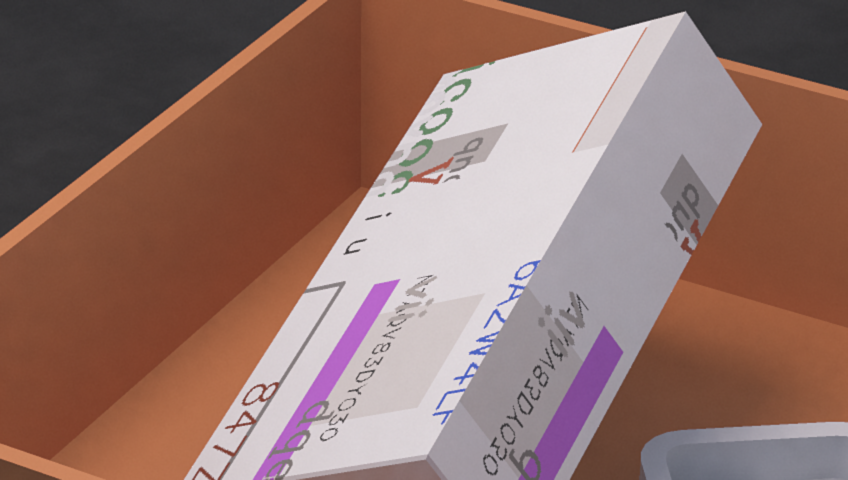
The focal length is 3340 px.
Prompt: Distance of the surface at (624,409) relative to the surface at (239,273)? Reply in plain English.
Response: That's roughly 122 mm.

Prompt: depth of the surface at (624,409)
Reply in plain English.
Response: Approximately 912 mm.

Prompt: Is the surface at (291,434) further away from the camera than the surface at (239,273)?
Response: No

Prompt: Find the depth of the surface at (635,230). Reply in plain English.
Response: 831 mm from the camera.

Prompt: I want to know how far the surface at (244,458) is from the camera. Reply in plain English.
Response: About 812 mm.

Prompt: closer one? the surface at (531,4) / the surface at (238,352)
Reply in plain English.
Response: The surface at (238,352) is closest.

Prompt: how far apart the surface at (238,352) and the surface at (244,458)
Reply in plain English.
Response: Around 124 mm.

